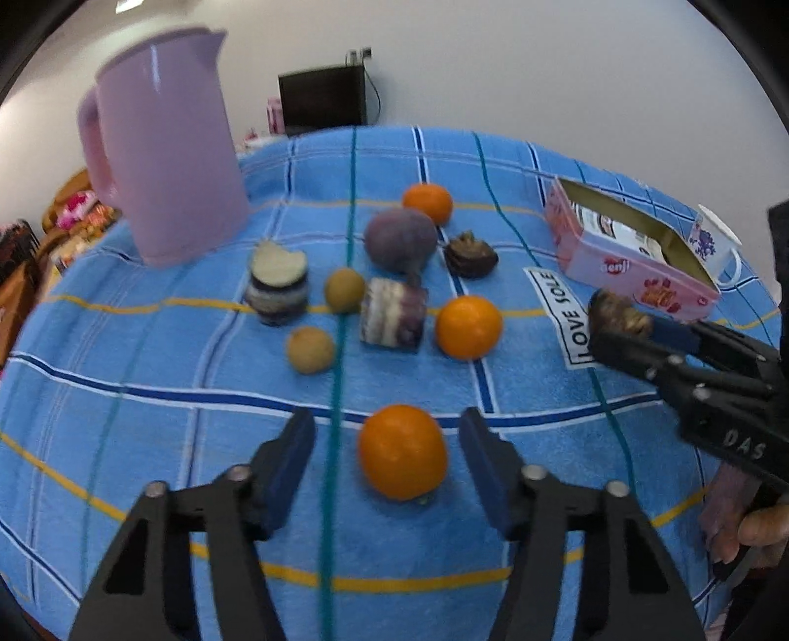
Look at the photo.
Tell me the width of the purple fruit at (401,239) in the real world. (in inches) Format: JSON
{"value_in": 2.0}

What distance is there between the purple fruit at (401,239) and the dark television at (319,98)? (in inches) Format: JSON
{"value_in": 74.7}

